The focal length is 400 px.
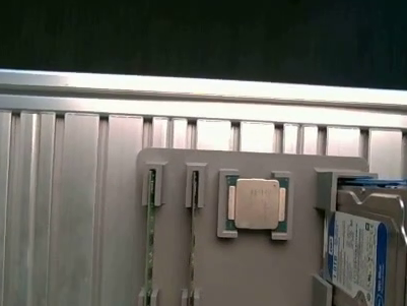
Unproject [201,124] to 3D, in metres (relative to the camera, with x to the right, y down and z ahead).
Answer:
(-0.002, -0.025, 0.364)

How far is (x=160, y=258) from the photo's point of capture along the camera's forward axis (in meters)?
0.349

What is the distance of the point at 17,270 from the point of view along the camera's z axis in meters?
0.347

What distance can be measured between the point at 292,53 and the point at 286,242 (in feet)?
3.139

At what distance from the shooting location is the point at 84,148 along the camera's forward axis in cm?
35.8

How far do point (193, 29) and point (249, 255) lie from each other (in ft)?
3.163

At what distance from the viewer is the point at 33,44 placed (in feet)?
3.818

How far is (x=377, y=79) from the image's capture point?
4.020 feet

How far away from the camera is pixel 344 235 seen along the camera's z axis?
11.95 inches

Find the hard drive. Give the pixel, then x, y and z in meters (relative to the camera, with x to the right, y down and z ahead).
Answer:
(367, 267), at (0.110, 0.077, 0.262)

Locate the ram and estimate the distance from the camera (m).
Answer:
(193, 252), 0.346 m

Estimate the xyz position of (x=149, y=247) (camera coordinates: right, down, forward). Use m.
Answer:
(-0.046, 0.080, 0.336)

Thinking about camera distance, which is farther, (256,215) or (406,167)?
(406,167)

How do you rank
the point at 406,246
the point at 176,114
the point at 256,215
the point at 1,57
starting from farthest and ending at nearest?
1. the point at 1,57
2. the point at 176,114
3. the point at 256,215
4. the point at 406,246

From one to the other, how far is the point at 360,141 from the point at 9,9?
1.138 meters

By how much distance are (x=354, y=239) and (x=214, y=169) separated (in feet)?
0.431

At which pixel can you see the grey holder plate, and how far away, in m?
(227, 279), 0.350 m

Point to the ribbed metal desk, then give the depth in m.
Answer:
(33, 263), 0.348 m

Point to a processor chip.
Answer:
(256, 205)

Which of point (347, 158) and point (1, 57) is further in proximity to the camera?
point (1, 57)

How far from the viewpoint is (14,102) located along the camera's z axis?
35.6 centimetres

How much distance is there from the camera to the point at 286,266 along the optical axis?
1.158 ft
